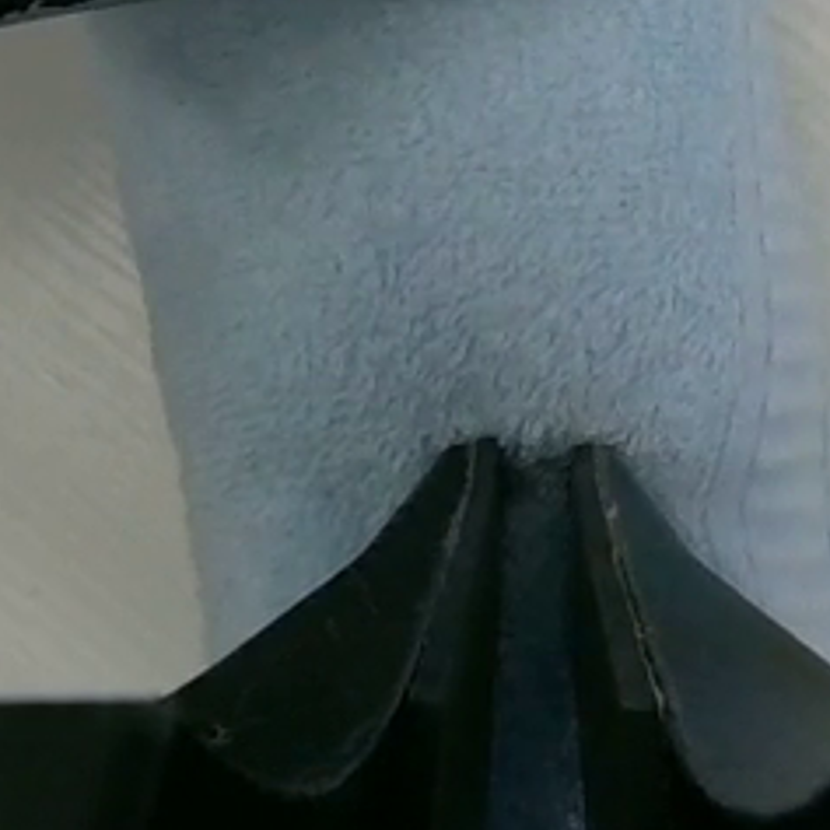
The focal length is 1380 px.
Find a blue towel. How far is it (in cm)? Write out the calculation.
Pixel: (439, 211)
Edges: (116, 144), (761, 27)
Apparent size = √((761 − 116)² + (144 − 27)²) = 656 px
True size ≈ 7.5 cm
Depth = focal length × true size / apparent size = 1380 × 7.5 / 656 = 15.8 cm
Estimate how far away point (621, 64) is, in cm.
14.7
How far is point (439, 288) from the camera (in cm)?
14.4
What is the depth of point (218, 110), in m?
0.15
